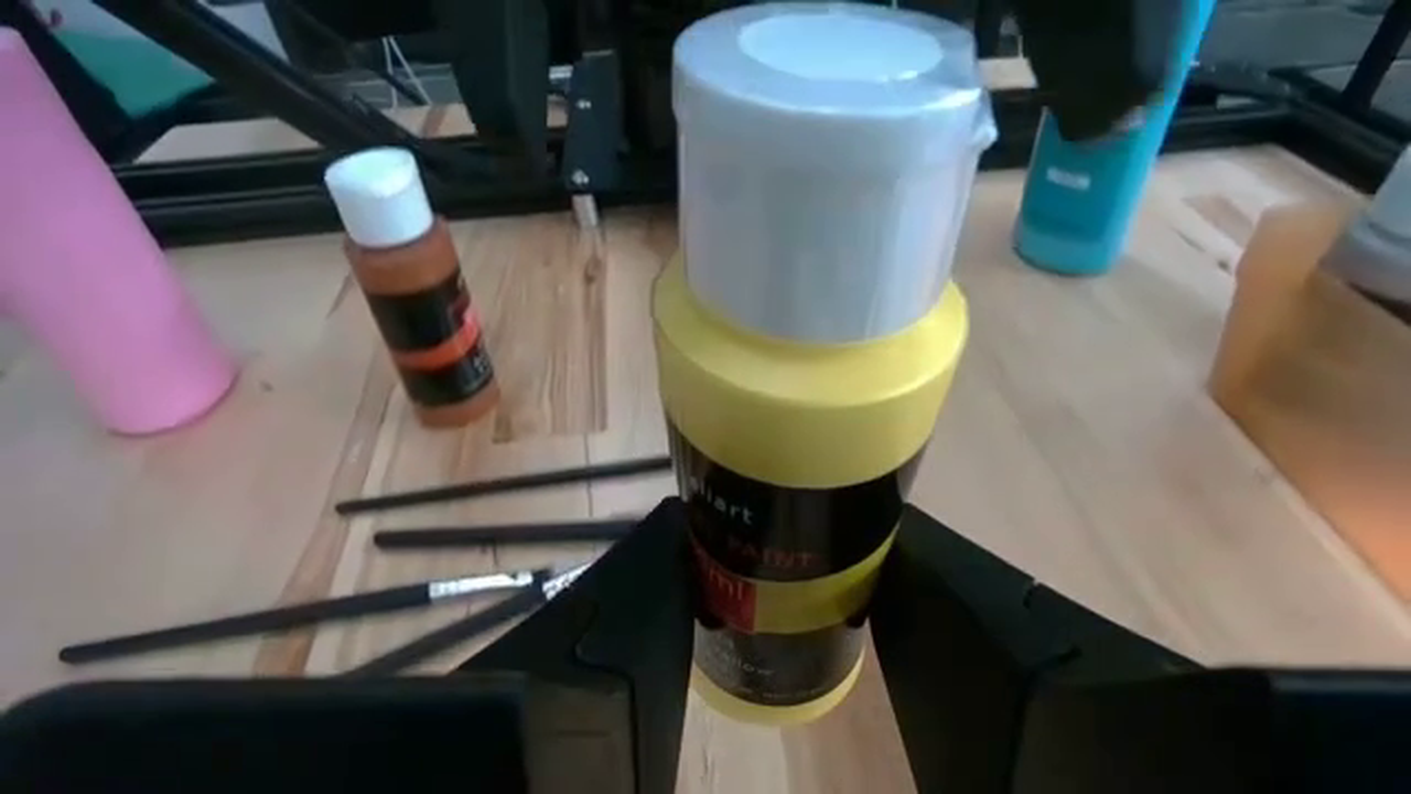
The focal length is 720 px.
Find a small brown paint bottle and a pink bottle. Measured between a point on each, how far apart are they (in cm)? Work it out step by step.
Small brown paint bottle: at (400, 245), depth ≈ 22.9 cm
Pink bottle: at (95, 298), depth ≈ 24.5 cm
Gap in the image plane ≈ 11.4 cm
Depth gap = 24.5 − 22.9 = 1.6 cm
Total distance = √(gap in the image plane² + depth gap²) = √(11.4² + 1.6²) = 11.5 cm
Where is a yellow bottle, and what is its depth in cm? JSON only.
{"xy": [810, 305], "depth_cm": 6.2}
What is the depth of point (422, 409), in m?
0.27
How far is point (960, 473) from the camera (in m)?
0.25
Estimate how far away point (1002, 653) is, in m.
0.06
